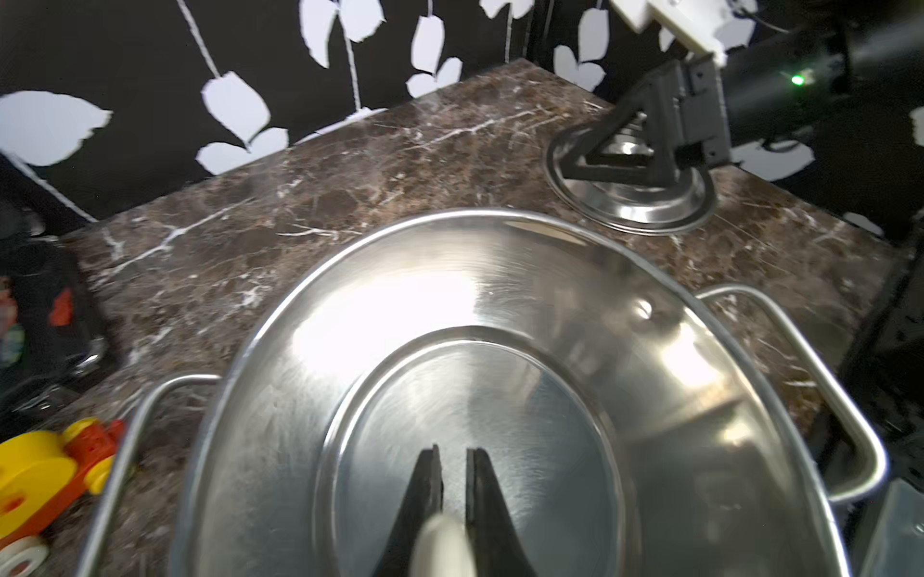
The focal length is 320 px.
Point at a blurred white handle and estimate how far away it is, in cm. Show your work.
Position in the image: (440, 544)
Opposite edges: (415, 544), (470, 544)
Size in the image = 470 - 415 = 55 px
True size: about 1.1 cm
Depth = focal length * true size / size in the image = 320 * 1.1 / 55 = 6.4 cm
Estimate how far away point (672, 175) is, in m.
0.20
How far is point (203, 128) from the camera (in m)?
0.48
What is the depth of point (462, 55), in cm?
69.4
